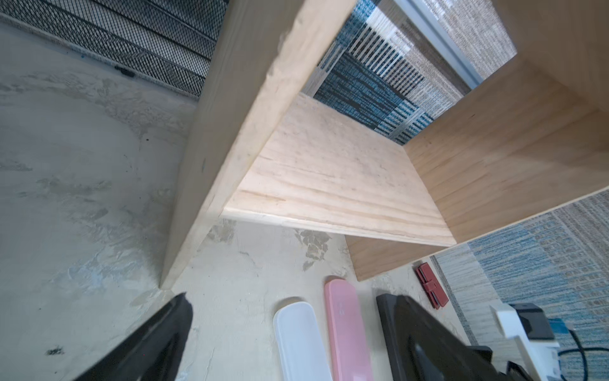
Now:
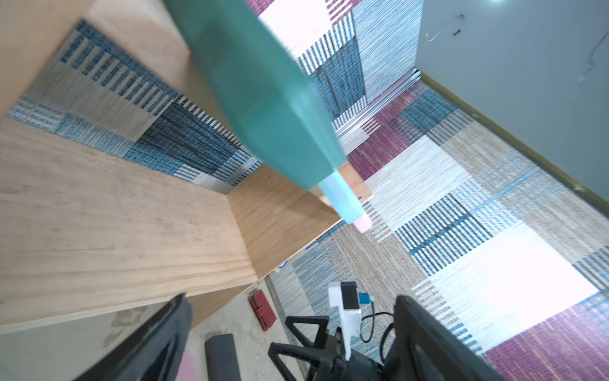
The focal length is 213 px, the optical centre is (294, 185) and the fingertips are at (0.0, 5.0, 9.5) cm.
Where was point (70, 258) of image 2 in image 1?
[311, 178]
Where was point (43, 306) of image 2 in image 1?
[305, 211]
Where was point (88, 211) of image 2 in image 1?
[312, 143]
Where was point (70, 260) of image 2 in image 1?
[311, 179]
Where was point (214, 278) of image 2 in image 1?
[415, 229]
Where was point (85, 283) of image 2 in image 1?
[324, 201]
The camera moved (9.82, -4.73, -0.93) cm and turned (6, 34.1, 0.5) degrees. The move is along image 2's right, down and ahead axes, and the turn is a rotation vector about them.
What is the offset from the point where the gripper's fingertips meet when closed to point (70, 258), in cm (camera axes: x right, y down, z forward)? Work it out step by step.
Match in image 1: (311, 178)
Lens distortion: small
With the camera's turn undone = (311, 178) rotated by (-6, -34.1, -0.5) degrees = (173, 202)
Disparity in x = 173 - 70 = 103 px
Pixels from centre = 173 - 294 = -121 px
Depth = (focal length · move right - pixels from centre · move ahead) / disparity = (213 · 9.82 - (-121) · (-0.93)) / 103 = (2091.66 - 112.53) / 103 = 1979.13 / 103 = 19.2 cm
Right of the camera ≈ -20.2 cm
Down from the camera ≈ 6.2 cm
From the fingertips = (right, down, depth) - fingertips = (-20.2, 6.2, 19.2) - (0.0, 5.0, 9.5) = (-20.2, 1.2, 9.7) cm
Would the fingertips close on that exact spot? no
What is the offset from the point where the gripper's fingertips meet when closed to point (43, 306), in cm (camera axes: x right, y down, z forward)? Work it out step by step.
Match in image 1: (305, 211)
Lens distortion: small
With the camera's turn undone = (305, 211) rotated by (-6, -34.1, -0.5) degrees = (164, 242)
Disparity in x = 164 - 43 = 121 px
Pixels from centre = 164 - 294 = -130 px
Depth = (focal length · move right - pixels from centre · move ahead) / disparity = (213 · 9.82 - (-130) · (-0.93)) / 121 = (2091.66 - 120.9) / 121 = 1970.76 / 121 = 16.3 cm
Right of the camera ≈ -19.2 cm
Down from the camera ≈ 8.8 cm
From the fingertips = (right, down, depth) - fingertips = (-19.2, 8.8, 16.3) - (0.0, 5.0, 9.5) = (-19.2, 3.8, 6.8) cm
Would the fingertips close on that exact spot? no
